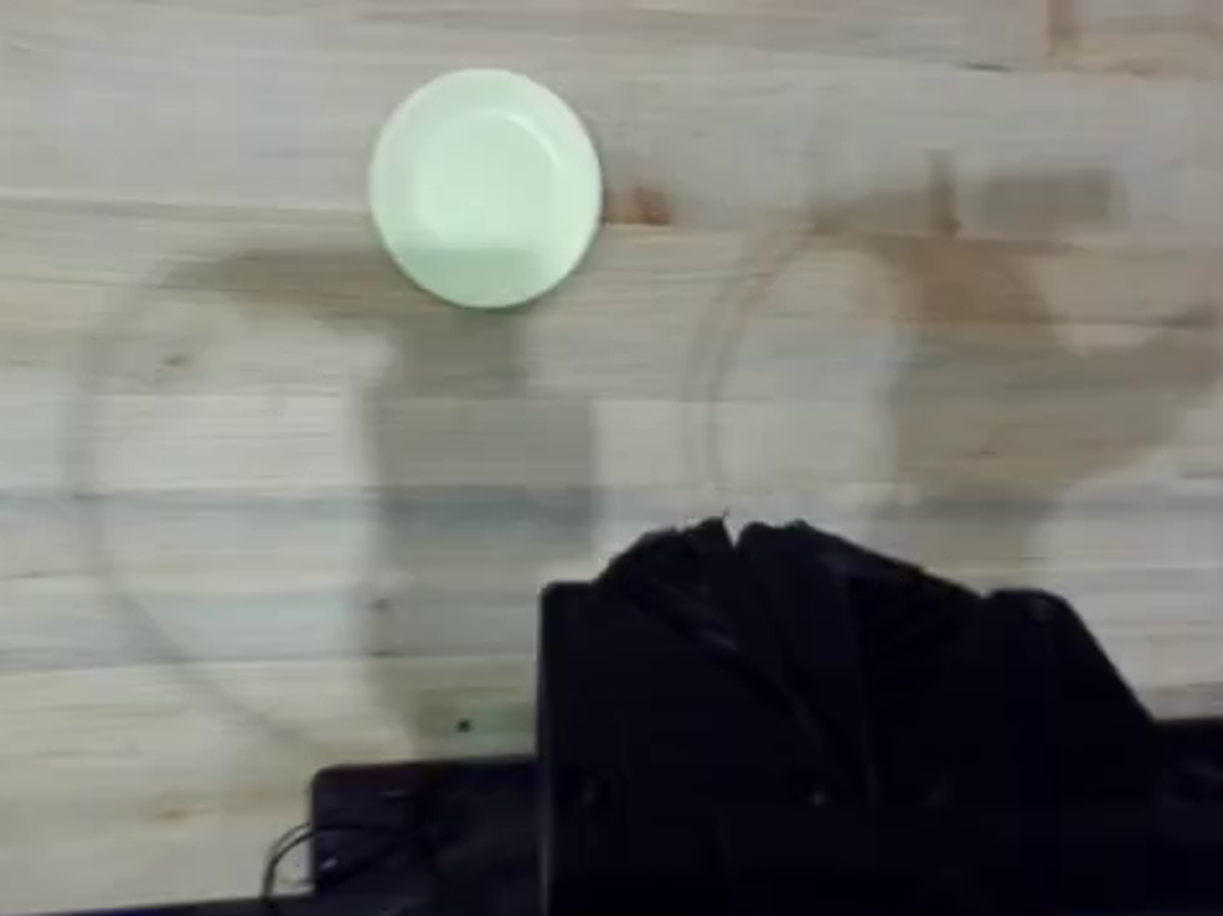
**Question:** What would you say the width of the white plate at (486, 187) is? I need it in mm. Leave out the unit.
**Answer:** 115

